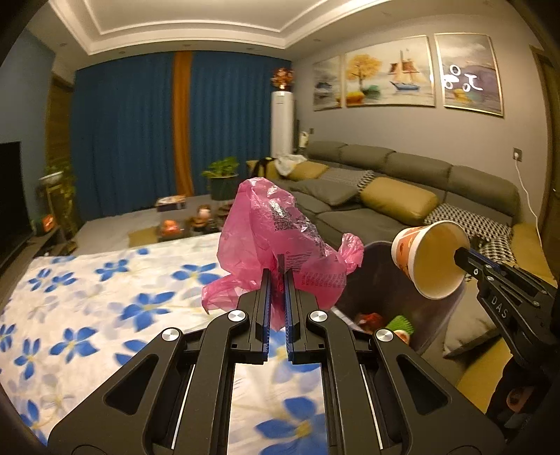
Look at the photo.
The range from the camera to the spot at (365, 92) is 1983 mm.
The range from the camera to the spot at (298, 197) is 1920 mm.
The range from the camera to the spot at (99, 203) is 2394 mm.
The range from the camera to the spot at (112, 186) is 2441 mm.
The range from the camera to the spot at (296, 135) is 3347 mm.
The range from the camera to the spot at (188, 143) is 2841 mm.
